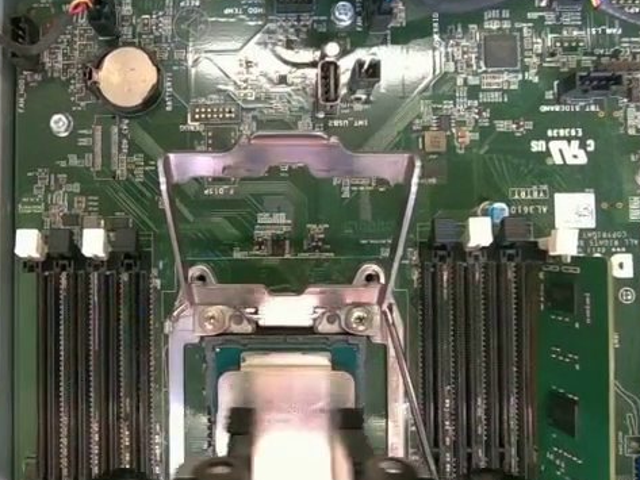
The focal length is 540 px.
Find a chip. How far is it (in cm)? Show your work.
Pixel: (501, 53)
Endpoints: (483, 51), (518, 51)
Apparent span = 518 - 483 = 35 px
Real span ≈ 1.1 cm
Distance from the camera = focal length * real span / apparent span = 540 * 1.1 / 35 = 17.0 cm
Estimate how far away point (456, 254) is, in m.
0.17
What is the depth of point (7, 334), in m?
0.17
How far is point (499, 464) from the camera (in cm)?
16.7
